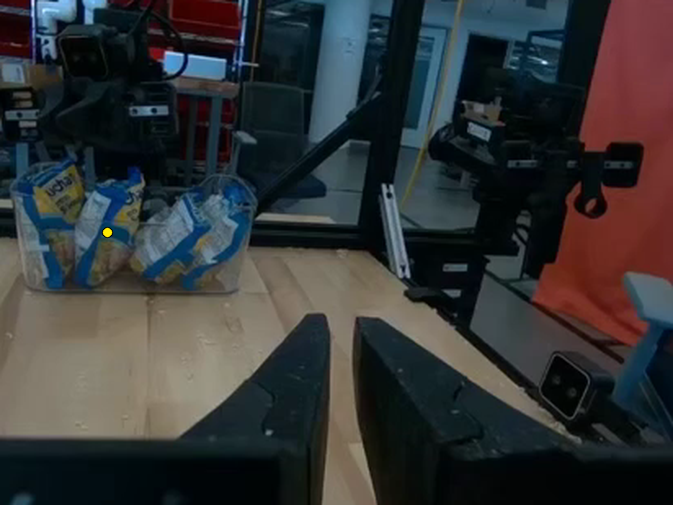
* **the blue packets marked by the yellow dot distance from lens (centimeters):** 54
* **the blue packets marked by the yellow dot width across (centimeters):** 6
